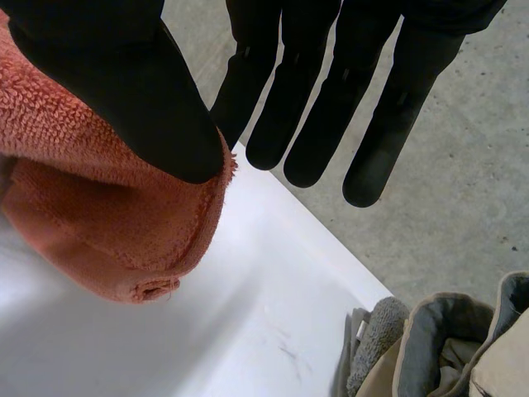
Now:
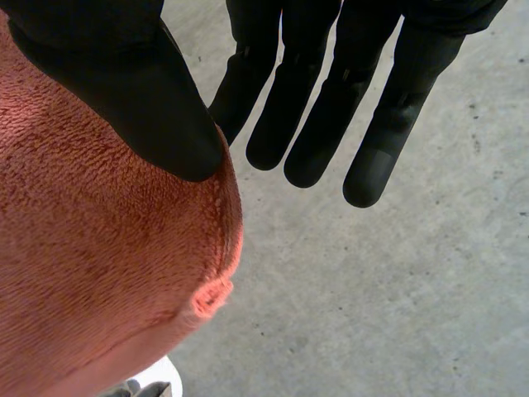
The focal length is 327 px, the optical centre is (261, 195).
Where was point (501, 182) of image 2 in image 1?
out of view
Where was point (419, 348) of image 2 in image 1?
out of view
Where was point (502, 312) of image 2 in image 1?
out of view
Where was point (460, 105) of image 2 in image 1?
out of view
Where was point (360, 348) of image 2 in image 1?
out of view
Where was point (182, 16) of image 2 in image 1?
out of view
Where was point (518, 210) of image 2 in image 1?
out of view
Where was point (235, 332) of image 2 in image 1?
[473, 251]
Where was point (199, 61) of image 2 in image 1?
out of view
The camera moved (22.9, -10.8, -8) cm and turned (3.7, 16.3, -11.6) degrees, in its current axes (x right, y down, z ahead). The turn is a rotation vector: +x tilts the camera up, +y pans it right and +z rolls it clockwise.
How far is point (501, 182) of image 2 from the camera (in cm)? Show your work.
Match in image 1: out of view, so can't triangulate
Depth ≈ 66.1 cm
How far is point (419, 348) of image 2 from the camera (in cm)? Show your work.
Match in image 1: out of view, so can't triangulate
Depth ≈ 69.6 cm
